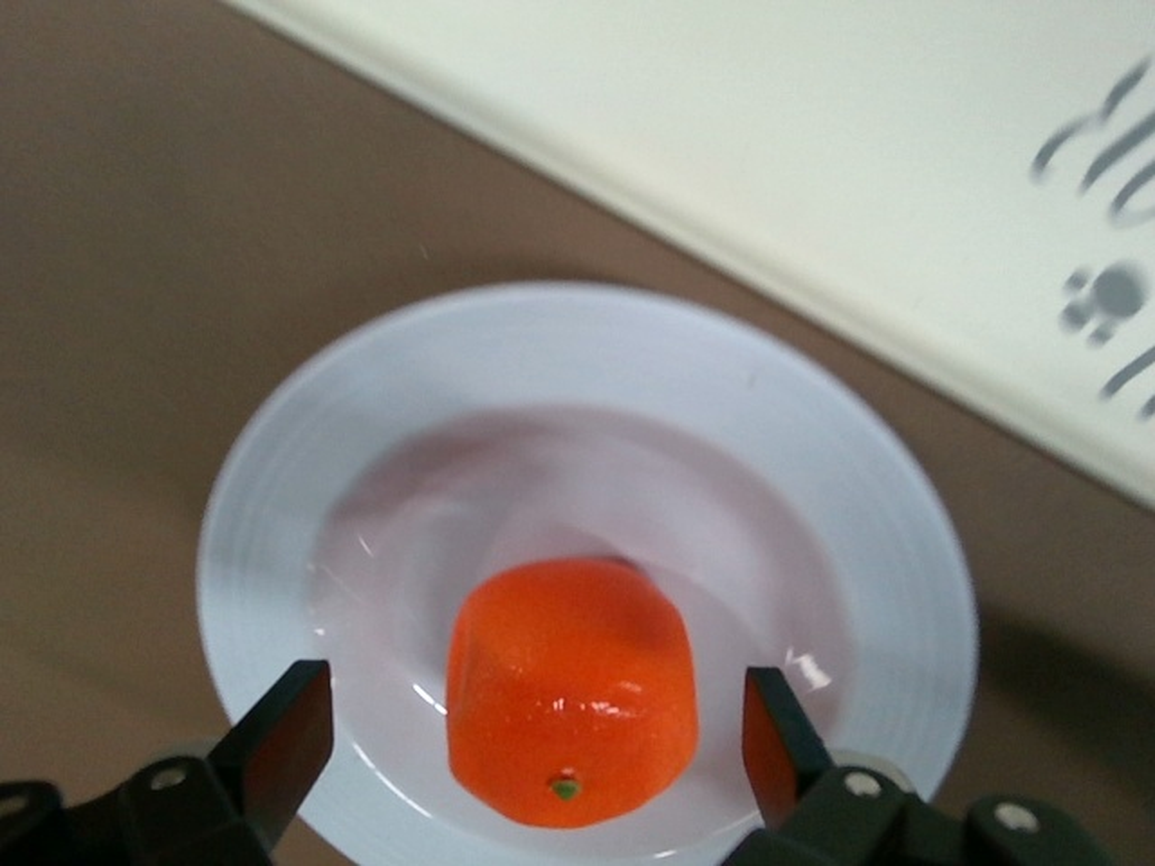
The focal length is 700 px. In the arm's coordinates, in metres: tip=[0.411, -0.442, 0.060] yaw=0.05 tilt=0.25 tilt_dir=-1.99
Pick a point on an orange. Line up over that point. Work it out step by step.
Orange: at (574, 677)
Going straight down, the gripper lands at: (539, 705)
Error right in the picture ≈ 0.008 m
Error up in the picture ≈ 0.006 m
Picture right, in the arm's axes = (cos(yaw), sin(yaw)) = (cos(0.05), sin(0.05)) = (0.999, 0.050)
Picture up, in the arm's axes = (-sin(yaw), cos(yaw)) = (-0.050, 0.999)
Move = error right × picture right + error up × picture up = 0.008 × (0.999, 0.050) + 0.006 × (-0.050, 0.999) = (0.008, 0.006) m
Goal = tip + move = (0.411, -0.442) + (0.008, 0.006) = (0.419, -0.436) m
Length of the move = √(0.008² + 0.006²) = 0.010 m
Lined up before moving (within 0.02 m)? 0.010 < 0.02, so yes
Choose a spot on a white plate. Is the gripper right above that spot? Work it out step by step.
White plate: at (813, 453)
Going straight down, the gripper lands at: (539, 705)
Error right in the picture ≈ 0.066 m
Error up in the picture ≈ 0.051 m
Picture right, in the arm's axes = (cos(yaw), sin(yaw)) = (cos(0.05), sin(0.05)) = (0.999, 0.050)
Picture up, in the arm's axes = (-sin(yaw), cos(yaw)) = (-0.050, 0.999)
Move = error right × picture right + error up × picture up = 0.066 × (0.999, 0.050) + 0.051 × (-0.050, 0.999) = (0.063, 0.054) m
Goal = tip + move = (0.411, -0.442) + (0.063, 0.054) = (0.474, -0.388) m
Length of the move = √(0.063² + 0.054²) = 0.083 m
Lined up (within 0.02 m)? 0.083 ≥ 0.02, so no
